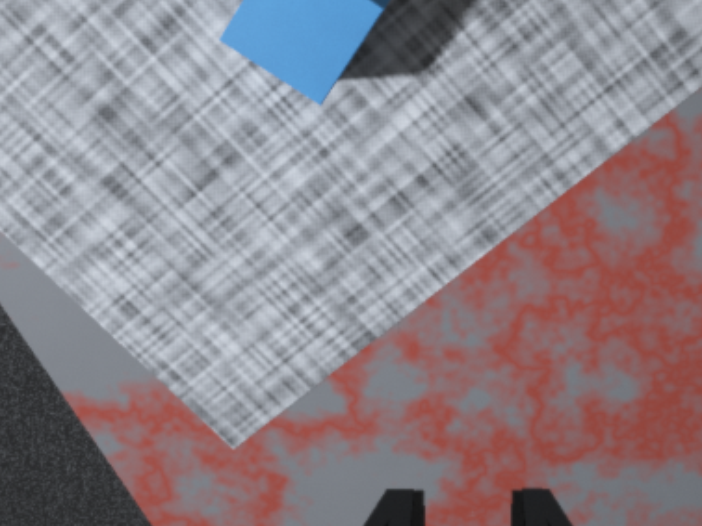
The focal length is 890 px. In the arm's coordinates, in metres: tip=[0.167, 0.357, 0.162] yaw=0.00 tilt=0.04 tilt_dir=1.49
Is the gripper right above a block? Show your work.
Block: pixel (305, 15)
Spot straight below the gripper: (466, 145)
Offset right in the image ~ -0.055 m
Offset up in the image ~ 0.059 m
Image right, in the arm's axes = (cos(yaw), sin(yaw)) = (cos(0.00), sin(0.00)) = (1.000, 0.000)
Image up, in the arm's axes = (-sin(yaw), cos(yaw)) = (0.000, 1.000)
Move = offset right * image right + offset up * image up = -0.055 * (1.000, 0.000) + 0.059 * (0.000, 1.000) = (-0.055, 0.059) m
New position = tip + move = (0.167, 0.357) + (-0.055, 0.059) = (0.112, 0.416) m
Distance to move = sqrt((-0.055)**2 + 0.059**2) = 0.081 m
Lined up (within 0.02 m)? 0.081 >= 0.02, so no
